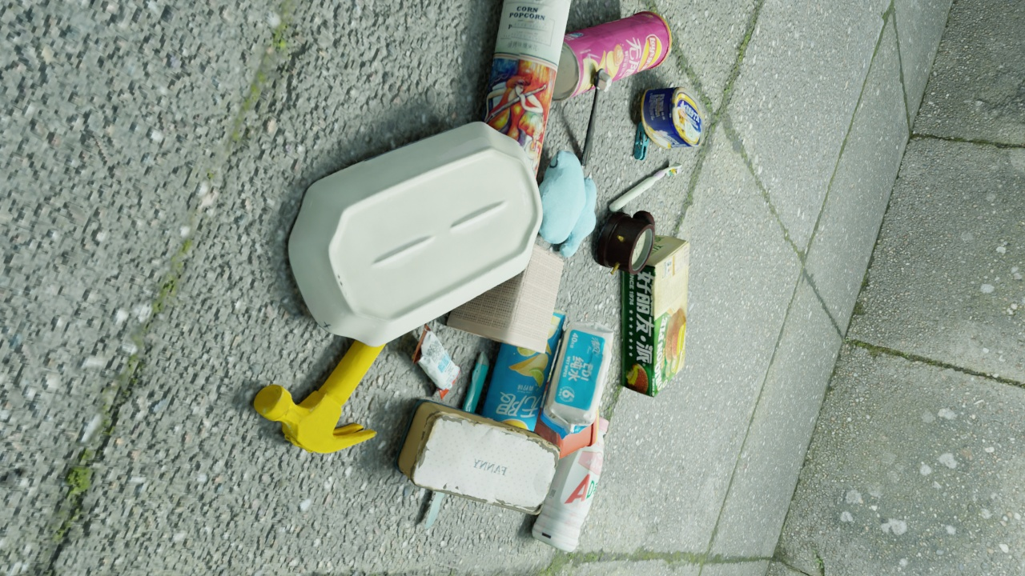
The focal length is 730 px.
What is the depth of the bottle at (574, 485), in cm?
108.3
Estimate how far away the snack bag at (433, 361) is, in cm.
78.6
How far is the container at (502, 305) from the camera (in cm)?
81.7
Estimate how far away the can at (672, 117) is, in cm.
106.0
